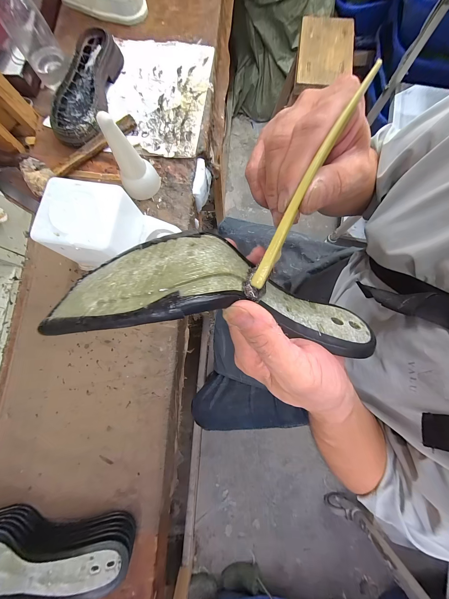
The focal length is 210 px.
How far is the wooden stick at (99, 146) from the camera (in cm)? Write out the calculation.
Edge pixels: (54, 175), (134, 120)
True size ≈ 19.2 cm
Size in pixels = √((134 - 54)² + (175 - 120)²) = 97 px
Distance = focal length · true size / size in pixels = 210 · 19.2 / 97 = 41.6 cm
